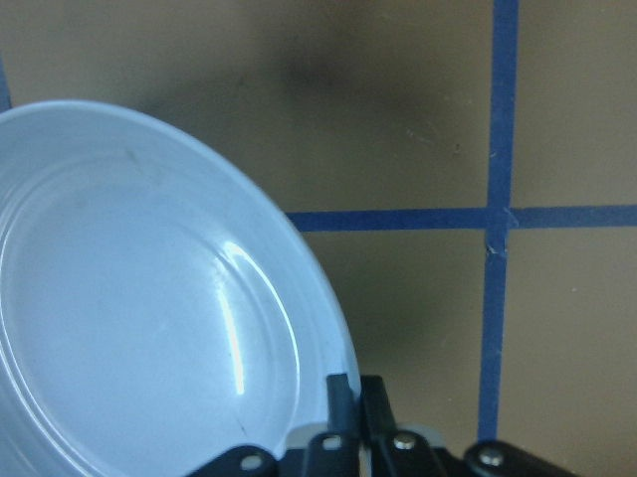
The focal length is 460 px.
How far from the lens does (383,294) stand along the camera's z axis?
0.753 feet

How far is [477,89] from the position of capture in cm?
19.6

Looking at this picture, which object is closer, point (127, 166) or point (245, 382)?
point (127, 166)

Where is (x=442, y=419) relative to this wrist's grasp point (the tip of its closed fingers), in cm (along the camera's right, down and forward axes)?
(5.3, 3.9, 8.6)

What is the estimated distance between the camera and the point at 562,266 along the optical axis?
0.213 m

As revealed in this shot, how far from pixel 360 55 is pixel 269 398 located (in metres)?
0.151

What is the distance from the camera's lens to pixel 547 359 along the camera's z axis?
0.228 meters

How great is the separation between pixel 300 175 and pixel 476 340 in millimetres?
119

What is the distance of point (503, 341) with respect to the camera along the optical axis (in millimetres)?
229

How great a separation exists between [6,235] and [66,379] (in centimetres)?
6.6

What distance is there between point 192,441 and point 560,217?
0.190 meters

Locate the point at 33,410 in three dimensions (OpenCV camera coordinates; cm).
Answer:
(-12.6, 7.6, 20.2)

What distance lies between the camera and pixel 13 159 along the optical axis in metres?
0.167

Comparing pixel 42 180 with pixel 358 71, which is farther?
pixel 358 71

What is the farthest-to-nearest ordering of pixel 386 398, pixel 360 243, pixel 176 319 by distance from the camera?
pixel 360 243 → pixel 176 319 → pixel 386 398

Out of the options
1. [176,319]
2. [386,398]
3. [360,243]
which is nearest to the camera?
[386,398]

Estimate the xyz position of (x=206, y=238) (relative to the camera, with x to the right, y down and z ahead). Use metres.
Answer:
(-0.045, 0.000, 0.184)

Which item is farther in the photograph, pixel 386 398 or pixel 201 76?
pixel 201 76

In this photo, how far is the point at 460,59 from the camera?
19.4 centimetres

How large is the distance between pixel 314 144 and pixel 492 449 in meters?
0.148

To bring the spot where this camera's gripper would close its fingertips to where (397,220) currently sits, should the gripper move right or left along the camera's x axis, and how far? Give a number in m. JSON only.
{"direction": "right", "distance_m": 0.024}

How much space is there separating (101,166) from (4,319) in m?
0.083

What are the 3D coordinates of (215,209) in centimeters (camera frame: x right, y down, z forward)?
(-4.0, -1.1, 17.7)

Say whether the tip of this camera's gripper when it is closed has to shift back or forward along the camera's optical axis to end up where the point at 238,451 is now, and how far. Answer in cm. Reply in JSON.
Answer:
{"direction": "back", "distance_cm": 5.3}

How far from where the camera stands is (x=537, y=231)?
0.690ft

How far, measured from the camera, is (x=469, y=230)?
0.215 metres

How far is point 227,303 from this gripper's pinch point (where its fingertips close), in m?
0.066
